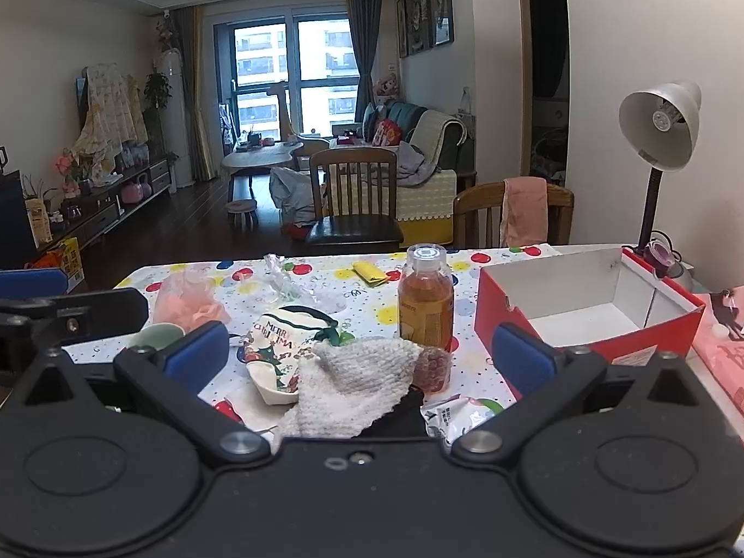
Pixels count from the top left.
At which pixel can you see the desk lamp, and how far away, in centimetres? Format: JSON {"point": [660, 131], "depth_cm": 50.0}
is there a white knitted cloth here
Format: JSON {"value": true}
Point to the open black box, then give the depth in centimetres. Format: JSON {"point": null, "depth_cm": null}
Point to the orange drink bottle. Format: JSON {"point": [426, 295]}
